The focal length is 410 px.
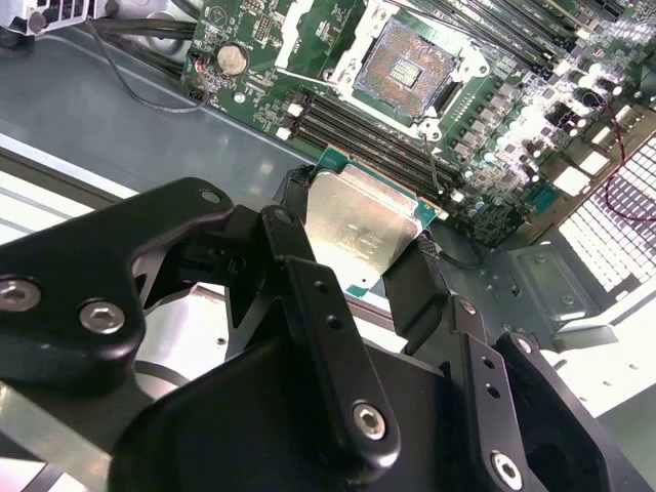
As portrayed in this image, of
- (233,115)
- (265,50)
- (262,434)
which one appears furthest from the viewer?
(233,115)

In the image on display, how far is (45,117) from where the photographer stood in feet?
0.677

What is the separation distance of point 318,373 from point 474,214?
317 mm

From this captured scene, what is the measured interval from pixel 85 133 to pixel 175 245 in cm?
15.3

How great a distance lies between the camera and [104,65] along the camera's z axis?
0.277 m

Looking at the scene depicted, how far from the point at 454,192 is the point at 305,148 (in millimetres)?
125

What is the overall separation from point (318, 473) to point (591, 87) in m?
0.334

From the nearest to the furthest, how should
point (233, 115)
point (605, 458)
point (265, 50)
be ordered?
point (605, 458) → point (265, 50) → point (233, 115)

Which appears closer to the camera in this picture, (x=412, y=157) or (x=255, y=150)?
(x=255, y=150)

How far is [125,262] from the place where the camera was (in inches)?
3.00

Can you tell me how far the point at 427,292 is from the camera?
0.134m

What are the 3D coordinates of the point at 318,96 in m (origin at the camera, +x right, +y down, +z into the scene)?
(-0.006, -0.108, 0.299)

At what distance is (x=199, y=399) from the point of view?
0.207 ft

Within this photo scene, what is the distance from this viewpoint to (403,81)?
0.292 m

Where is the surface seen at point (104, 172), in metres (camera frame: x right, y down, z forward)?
(-0.103, -0.033, 0.188)

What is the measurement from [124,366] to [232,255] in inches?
1.99

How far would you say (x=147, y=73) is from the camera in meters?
0.297

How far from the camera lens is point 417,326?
13.2 cm

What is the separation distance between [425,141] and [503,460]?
27.6 cm

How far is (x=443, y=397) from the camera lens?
0.089m

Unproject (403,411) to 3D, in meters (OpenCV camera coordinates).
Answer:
(0.015, 0.033, 0.079)

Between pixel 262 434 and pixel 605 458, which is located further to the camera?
pixel 605 458

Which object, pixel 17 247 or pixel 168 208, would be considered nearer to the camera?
pixel 17 247
